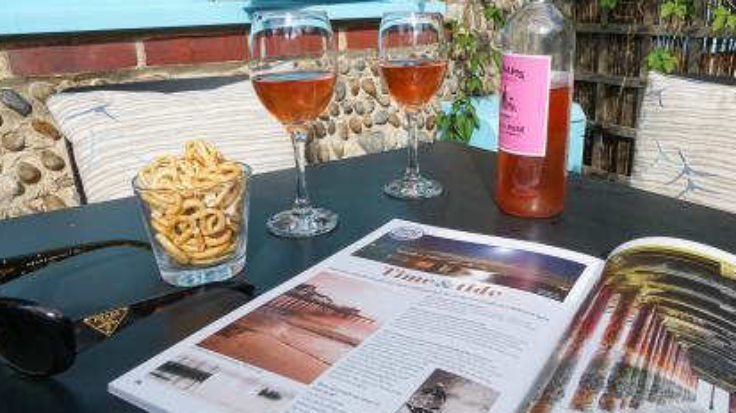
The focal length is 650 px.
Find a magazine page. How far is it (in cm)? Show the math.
Position in the image: (375, 367)
Opposite edges: (139, 406), (596, 278)
Apparent span = √((596 - 139)² + (406 - 278)²) = 475 px
Real span ≈ 29.7 cm
Depth = focal length × real span / apparent span = 650 × 29.7 / 475 = 40.6 cm
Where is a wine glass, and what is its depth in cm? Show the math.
Position in the image: (294, 98)
Opposite edges: (289, 11), (303, 235)
Apparent span = √((303 - 289)² + (235 - 11)²) = 224 px
Real span ≈ 21.3 cm
Depth = focal length × real span / apparent span = 650 × 21.3 / 224 = 61.8 cm
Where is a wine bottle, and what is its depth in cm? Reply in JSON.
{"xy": [537, 86], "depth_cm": 57.4}
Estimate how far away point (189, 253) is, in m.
0.509
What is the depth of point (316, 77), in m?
0.603
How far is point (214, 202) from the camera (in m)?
0.497
